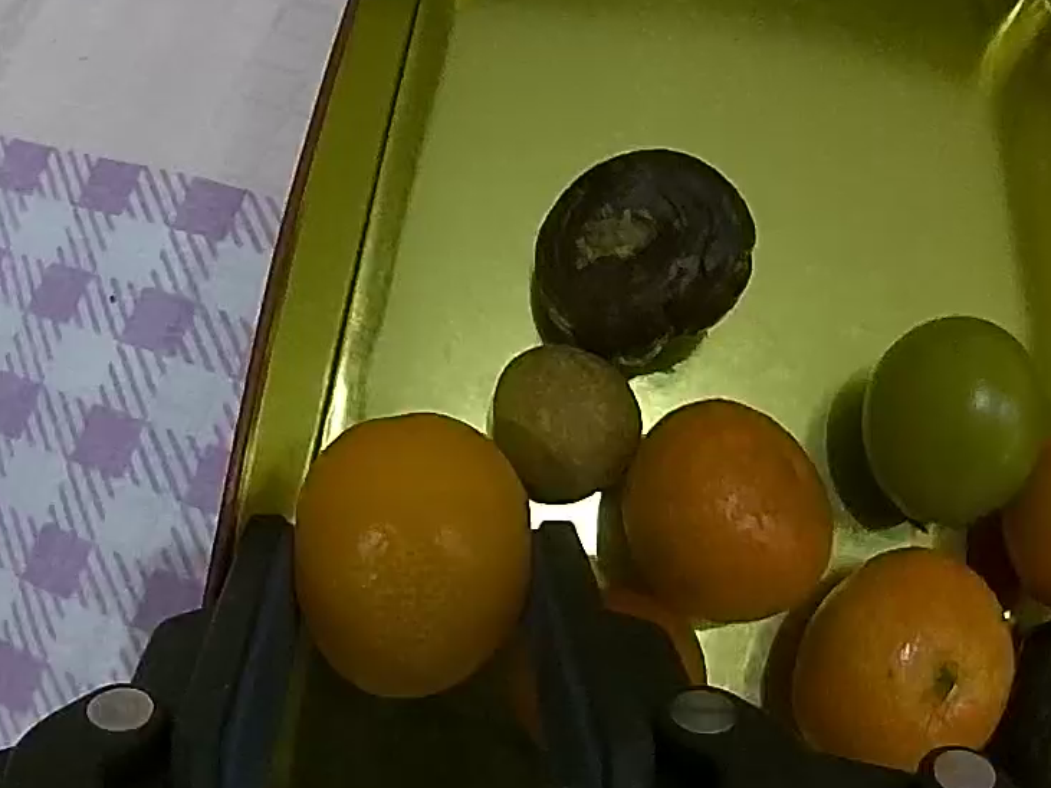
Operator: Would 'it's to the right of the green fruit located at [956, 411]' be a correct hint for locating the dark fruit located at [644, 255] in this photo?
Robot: no
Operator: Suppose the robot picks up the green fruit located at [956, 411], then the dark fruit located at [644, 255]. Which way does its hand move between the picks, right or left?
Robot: left
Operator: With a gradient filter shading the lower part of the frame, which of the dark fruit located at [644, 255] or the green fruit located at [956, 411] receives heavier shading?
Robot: the green fruit
